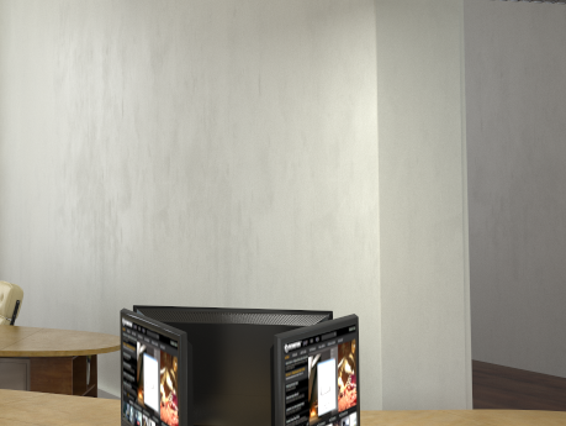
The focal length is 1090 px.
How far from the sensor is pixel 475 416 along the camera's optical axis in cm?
554

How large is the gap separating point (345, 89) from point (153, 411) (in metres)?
2.78

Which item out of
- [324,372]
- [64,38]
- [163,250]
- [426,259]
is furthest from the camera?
[64,38]

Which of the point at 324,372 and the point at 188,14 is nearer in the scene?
the point at 324,372

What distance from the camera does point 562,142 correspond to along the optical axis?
11.6 m

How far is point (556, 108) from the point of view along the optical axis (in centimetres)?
1163

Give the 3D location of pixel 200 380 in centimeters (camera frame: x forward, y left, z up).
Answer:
(466, 34, -69)

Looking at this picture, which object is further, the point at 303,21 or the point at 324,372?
the point at 303,21

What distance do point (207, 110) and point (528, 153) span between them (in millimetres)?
5108

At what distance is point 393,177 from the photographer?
6257mm

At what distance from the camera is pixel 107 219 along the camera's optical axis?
9064 mm

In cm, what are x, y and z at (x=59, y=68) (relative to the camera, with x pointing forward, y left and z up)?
(990, 198, 132)

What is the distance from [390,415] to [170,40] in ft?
12.0

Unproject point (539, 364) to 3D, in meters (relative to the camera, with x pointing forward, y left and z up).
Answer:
(11.91, -2.36, -1.45)

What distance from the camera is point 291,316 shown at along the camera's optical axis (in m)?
4.68

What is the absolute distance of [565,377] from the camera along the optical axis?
38.2 ft

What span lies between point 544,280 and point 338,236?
5754mm

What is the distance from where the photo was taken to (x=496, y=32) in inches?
482

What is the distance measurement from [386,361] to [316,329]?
2148 millimetres

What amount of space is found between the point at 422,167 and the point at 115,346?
2.38m

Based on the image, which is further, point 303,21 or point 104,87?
point 104,87

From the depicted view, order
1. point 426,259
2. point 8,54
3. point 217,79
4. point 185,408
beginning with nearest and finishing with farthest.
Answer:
point 185,408
point 426,259
point 217,79
point 8,54

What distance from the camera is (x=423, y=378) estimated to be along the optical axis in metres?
6.37
